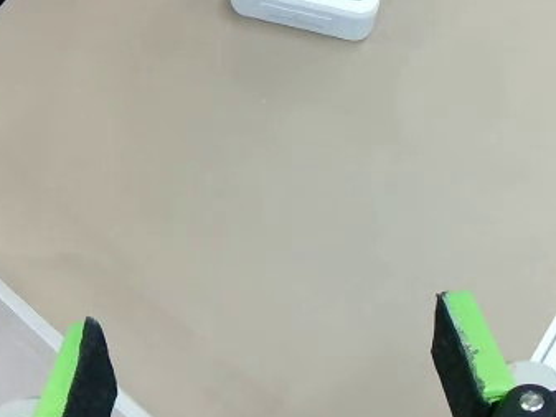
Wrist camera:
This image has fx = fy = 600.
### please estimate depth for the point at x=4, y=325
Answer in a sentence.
It's about 47.2 cm away.

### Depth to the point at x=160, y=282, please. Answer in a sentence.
It's roughly 47.6 cm from the lens.

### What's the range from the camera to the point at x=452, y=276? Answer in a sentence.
It's 47.2 cm away.

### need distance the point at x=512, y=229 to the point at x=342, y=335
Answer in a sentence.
The distance is about 16.7 cm.

